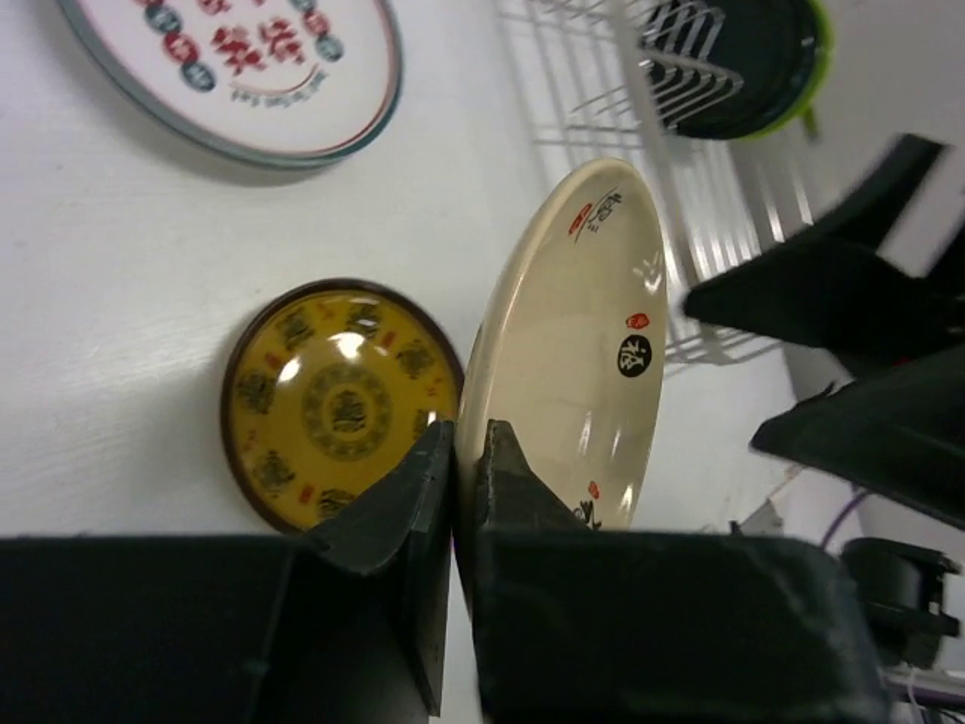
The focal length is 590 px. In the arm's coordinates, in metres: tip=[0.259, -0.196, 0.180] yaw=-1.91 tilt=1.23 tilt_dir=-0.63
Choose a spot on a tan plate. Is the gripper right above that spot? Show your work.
Tan plate: at (343, 370)
Where the gripper would land: (247, 473)
Offset right in the image ~ 0.046 m
Offset up in the image ~ 0.058 m
Image right, in the arm's axes = (cos(yaw), sin(yaw)) = (cos(-1.91), sin(-1.91)) = (-0.333, -0.943)
Image up, in the arm's axes = (-sin(yaw), cos(yaw)) = (0.943, -0.333)
Move = offset right * image right + offset up * image up = 0.046 * (-0.333, -0.943) + 0.058 * (0.943, -0.333) = (0.039, -0.063) m
Goal = tip + move = (0.259, -0.196) + (0.039, -0.063) = (0.298, -0.259) m
Length of the move = sqrt(0.039**2 + (-0.063)**2) = 0.074 m
Lined up (within 0.02 m)? 0.074 >= 0.02, so no
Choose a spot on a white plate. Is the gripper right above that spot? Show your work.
White plate: at (287, 83)
Where the gripper would land: (247, 473)
Offset right in the image ~ -0.003 m
Offset up in the image ~ 0.205 m
Image right, in the arm's axes = (cos(yaw), sin(yaw)) = (cos(-1.91), sin(-1.91)) = (-0.333, -0.943)
Image up, in the arm's axes = (-sin(yaw), cos(yaw)) = (0.943, -0.333)
Move = offset right * image right + offset up * image up = -0.003 * (-0.333, -0.943) + 0.205 * (0.943, -0.333) = (0.194, -0.065) m
Goal = tip + move = (0.259, -0.196) + (0.194, -0.065) = (0.453, -0.261) m
Length of the move = sqrt(0.194**2 + (-0.065)**2) = 0.205 m
Lined up (within 0.02 m)? 0.205 >= 0.02, so no
